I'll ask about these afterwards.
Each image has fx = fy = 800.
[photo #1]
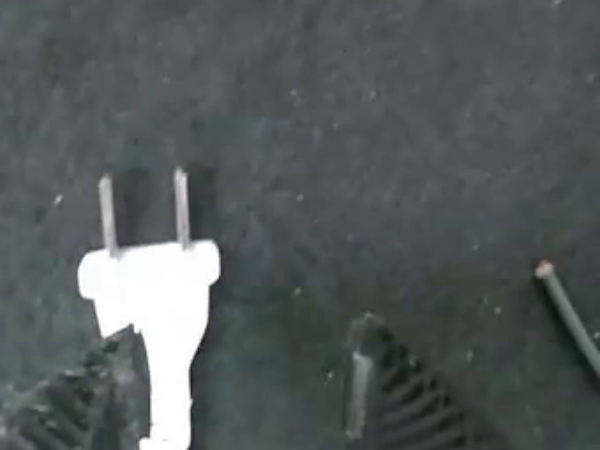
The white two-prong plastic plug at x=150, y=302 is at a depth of 13.5 centimeters.
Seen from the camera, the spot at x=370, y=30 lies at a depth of 13.9 centimeters.
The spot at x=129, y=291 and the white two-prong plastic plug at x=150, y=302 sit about 0.4 centimeters from each other.
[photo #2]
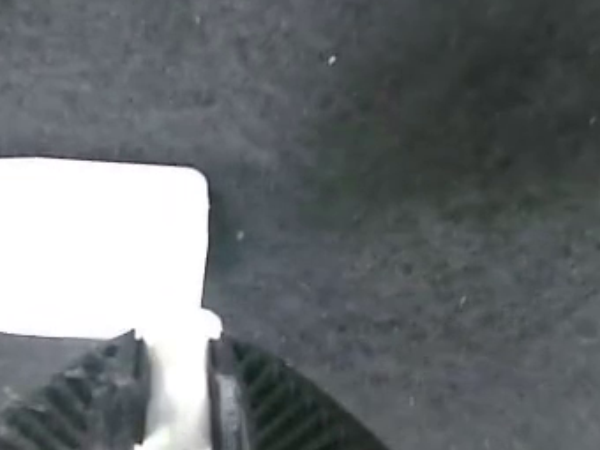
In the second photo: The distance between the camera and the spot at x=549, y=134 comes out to 14.4 centimeters.
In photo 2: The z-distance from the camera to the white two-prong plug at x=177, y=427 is 12.7 centimeters.
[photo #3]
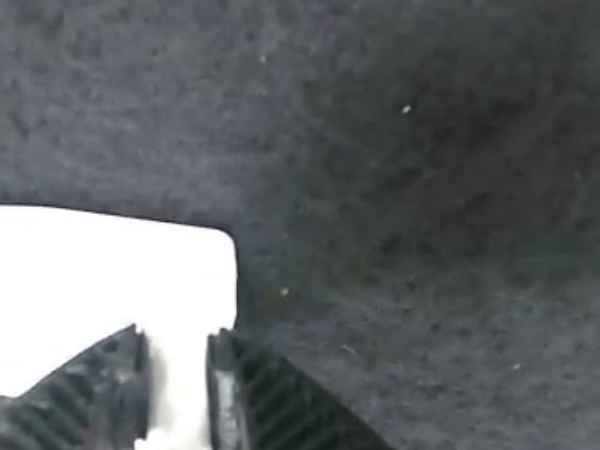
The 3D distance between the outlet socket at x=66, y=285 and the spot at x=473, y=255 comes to 6.9 centimeters.
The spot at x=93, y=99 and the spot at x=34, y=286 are 3.6 centimeters apart.
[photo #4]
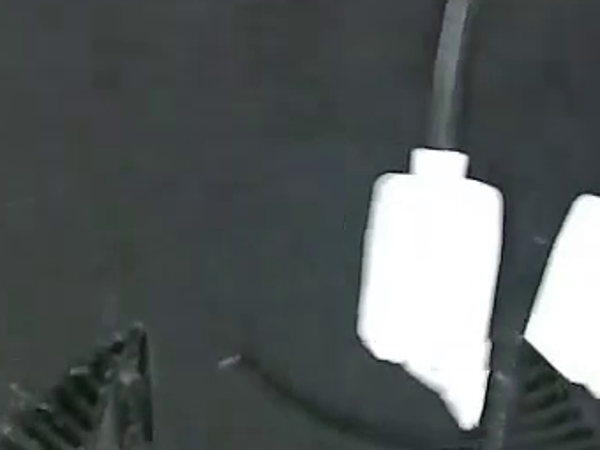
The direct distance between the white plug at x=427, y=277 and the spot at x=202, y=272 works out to 6.3 centimeters.
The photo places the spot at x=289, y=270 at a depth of 23.2 centimeters.
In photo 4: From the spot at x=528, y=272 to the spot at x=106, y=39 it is 13.6 centimeters.
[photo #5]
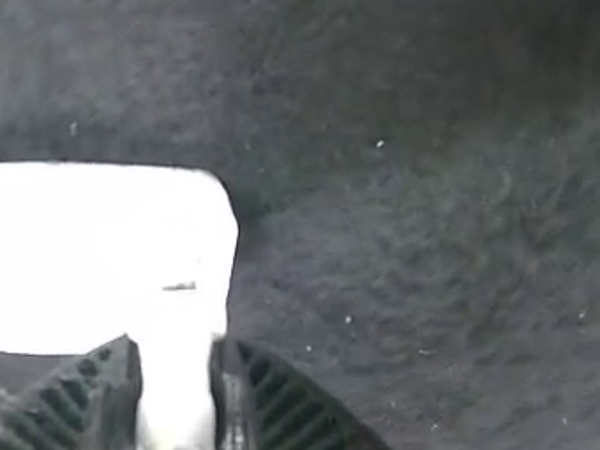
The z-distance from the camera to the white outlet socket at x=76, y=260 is 13.5 centimeters.
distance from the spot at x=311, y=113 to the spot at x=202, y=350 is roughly 4.3 centimeters
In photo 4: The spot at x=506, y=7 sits 22.2 centimeters from the camera.
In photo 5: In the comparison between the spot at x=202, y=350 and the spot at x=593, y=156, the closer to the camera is the spot at x=202, y=350.
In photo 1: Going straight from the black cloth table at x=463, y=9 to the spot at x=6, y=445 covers 10.0 centimeters.
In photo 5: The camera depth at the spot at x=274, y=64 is 12.8 centimeters.
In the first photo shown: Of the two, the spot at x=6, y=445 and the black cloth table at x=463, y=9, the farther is the black cloth table at x=463, y=9.
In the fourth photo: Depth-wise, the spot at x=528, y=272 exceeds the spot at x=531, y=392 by 12.6 centimeters.
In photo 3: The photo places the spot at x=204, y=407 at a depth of 12.9 centimeters.
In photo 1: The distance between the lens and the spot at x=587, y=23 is 14.3 centimeters.
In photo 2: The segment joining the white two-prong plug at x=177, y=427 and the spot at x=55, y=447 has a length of 3.0 centimeters.
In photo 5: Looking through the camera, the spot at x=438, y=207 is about 15.1 centimeters away.
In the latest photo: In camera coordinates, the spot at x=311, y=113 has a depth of 13.4 centimeters.
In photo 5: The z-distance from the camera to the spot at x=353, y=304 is 16.5 centimeters.
